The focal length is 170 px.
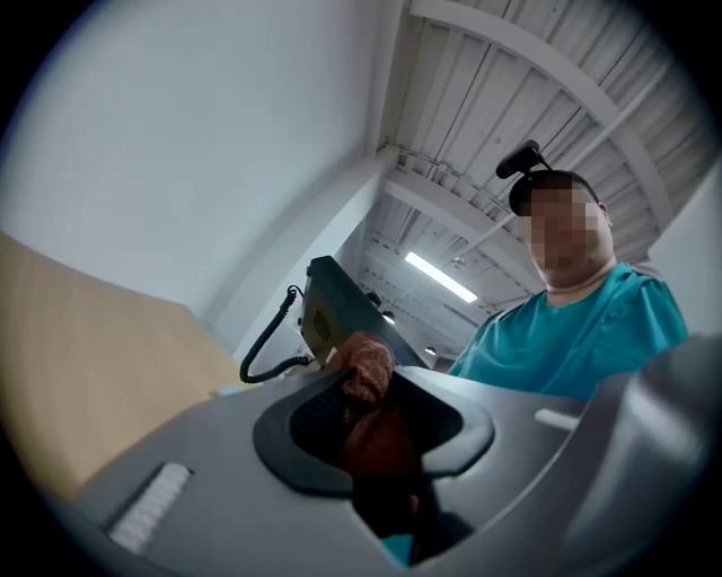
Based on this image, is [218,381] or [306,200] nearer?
[218,381]

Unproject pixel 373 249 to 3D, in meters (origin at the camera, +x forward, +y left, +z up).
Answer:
(3.324, -0.215, 0.717)

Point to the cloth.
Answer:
(364, 366)

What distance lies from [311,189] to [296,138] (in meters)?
0.407

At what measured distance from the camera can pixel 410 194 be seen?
5.091 ft

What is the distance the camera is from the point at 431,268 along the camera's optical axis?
2.103 meters

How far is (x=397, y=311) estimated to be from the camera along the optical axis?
4705mm

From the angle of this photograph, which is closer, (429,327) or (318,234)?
(318,234)

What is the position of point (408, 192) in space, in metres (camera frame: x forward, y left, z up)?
(1.532, -0.452, 0.926)

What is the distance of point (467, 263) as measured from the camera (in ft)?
7.622

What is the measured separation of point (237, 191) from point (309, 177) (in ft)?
1.695

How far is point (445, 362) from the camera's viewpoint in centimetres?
462.8

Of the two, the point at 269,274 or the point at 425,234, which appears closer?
the point at 269,274

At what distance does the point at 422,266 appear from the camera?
215.4 centimetres

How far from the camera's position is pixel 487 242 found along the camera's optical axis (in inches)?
58.08

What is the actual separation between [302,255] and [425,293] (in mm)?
3131

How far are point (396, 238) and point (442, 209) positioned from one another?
4.491ft

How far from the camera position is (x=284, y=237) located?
1.081 metres
